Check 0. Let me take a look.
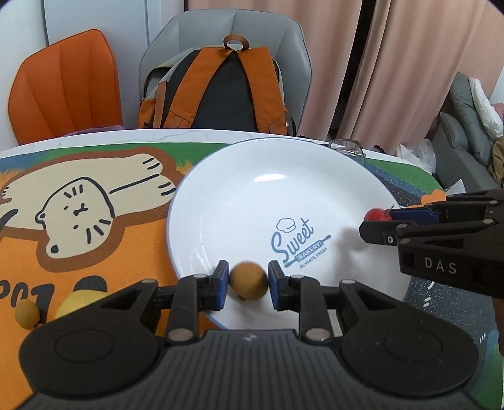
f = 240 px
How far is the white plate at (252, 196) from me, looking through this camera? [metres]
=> about 0.226 meters
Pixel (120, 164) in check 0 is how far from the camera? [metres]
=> about 0.261 meters
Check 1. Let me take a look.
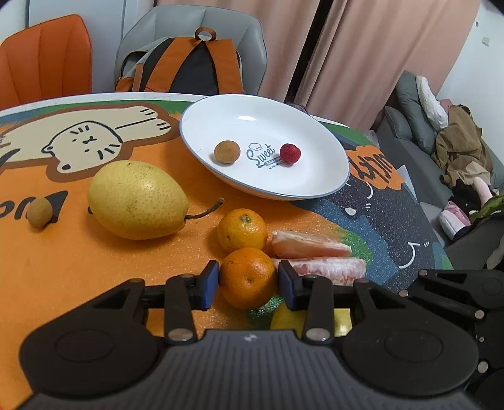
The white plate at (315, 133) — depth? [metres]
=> about 0.317 meters
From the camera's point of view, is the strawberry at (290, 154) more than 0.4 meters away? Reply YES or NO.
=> NO
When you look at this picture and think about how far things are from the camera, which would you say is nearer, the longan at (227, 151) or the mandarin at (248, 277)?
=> the mandarin
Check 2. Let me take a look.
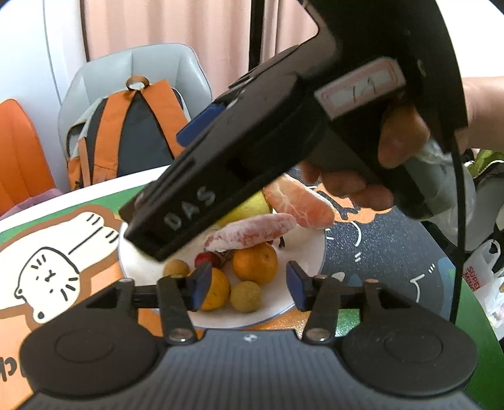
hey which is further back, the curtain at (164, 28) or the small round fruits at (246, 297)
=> the curtain
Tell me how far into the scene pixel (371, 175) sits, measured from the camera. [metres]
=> about 0.114 meters
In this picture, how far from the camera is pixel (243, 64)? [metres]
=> about 1.237 meters
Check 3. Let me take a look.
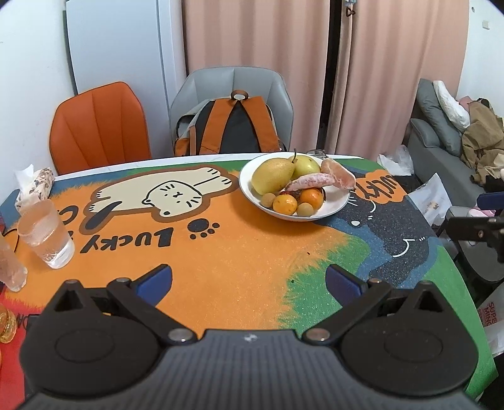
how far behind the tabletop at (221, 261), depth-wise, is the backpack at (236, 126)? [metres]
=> about 0.420 meters
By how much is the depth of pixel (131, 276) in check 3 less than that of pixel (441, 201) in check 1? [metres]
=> 0.849 meters
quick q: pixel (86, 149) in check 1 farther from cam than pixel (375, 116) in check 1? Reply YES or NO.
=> NO
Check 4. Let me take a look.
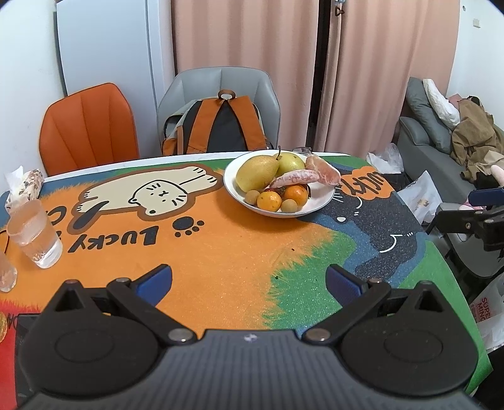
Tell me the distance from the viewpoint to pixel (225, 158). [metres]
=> about 0.556 meters
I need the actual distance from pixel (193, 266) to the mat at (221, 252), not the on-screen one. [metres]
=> about 0.047 meters
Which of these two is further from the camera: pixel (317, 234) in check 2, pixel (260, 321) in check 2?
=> pixel (317, 234) in check 2
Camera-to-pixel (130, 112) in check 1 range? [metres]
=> about 0.301 meters
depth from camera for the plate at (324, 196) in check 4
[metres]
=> about 0.412 meters
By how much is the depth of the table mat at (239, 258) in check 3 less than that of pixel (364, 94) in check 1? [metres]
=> 1.170 meters
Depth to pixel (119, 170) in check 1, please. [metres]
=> about 0.149 meters
